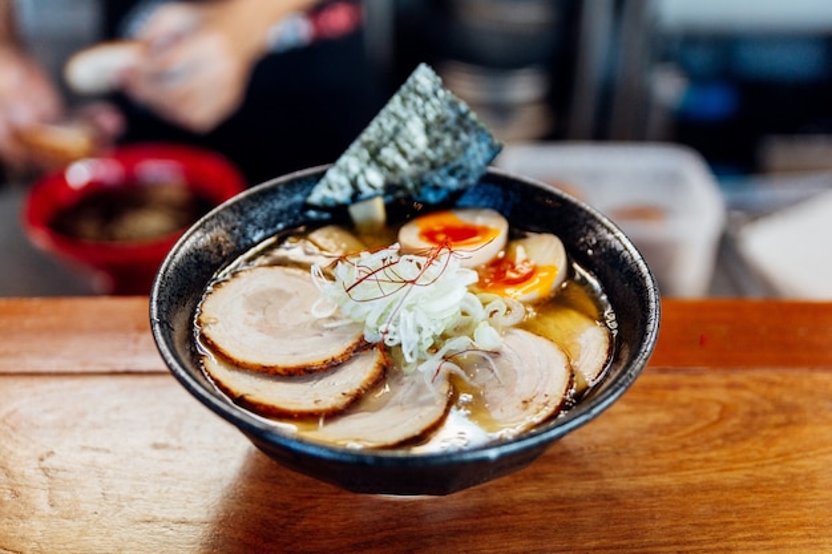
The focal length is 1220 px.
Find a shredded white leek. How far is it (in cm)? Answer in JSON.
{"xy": [416, 303], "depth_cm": 52.0}
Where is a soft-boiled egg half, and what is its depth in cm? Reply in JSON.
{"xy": [457, 234], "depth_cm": 59.0}
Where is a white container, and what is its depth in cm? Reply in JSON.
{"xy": [641, 201], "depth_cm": 104.3}
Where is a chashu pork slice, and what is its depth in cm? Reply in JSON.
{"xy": [298, 385], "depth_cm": 51.0}
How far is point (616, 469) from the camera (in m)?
0.53
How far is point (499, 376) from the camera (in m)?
0.52
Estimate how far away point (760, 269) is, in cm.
94.3
